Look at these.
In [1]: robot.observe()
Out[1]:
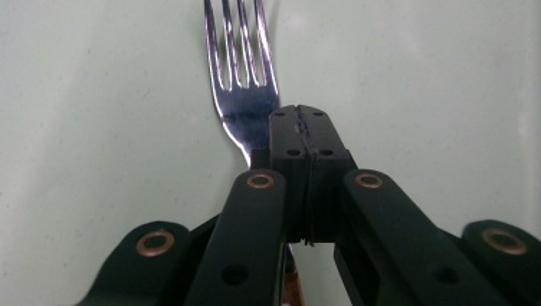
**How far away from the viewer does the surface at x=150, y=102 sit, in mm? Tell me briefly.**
About 114 mm.

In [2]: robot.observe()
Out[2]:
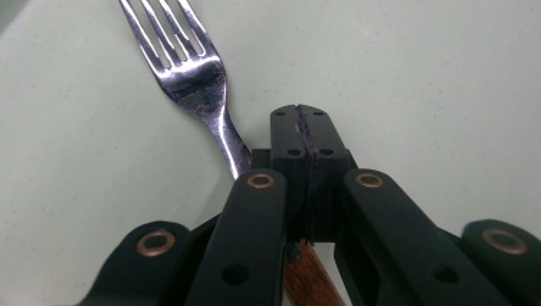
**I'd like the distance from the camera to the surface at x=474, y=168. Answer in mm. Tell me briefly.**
114 mm from the camera.

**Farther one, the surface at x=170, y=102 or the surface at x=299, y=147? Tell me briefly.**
the surface at x=170, y=102

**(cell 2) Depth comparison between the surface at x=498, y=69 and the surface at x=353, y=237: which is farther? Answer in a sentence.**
The more distant is the surface at x=498, y=69.

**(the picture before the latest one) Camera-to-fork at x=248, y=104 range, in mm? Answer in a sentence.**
The depth is 106 mm.

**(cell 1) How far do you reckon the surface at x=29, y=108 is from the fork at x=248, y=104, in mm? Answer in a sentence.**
It's about 78 mm.

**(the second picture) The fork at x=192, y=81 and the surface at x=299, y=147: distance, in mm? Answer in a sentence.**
It's about 54 mm.

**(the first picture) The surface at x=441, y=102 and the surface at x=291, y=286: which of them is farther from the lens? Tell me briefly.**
Probably the surface at x=441, y=102.

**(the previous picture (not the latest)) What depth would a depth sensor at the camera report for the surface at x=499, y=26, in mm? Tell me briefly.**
Roughly 133 mm from the viewpoint.

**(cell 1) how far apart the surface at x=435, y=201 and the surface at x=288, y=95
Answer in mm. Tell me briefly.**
Somewhere around 68 mm.

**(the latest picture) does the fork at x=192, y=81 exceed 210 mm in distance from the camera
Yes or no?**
no

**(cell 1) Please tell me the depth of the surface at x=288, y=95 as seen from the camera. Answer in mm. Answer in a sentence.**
Its depth is about 119 mm.

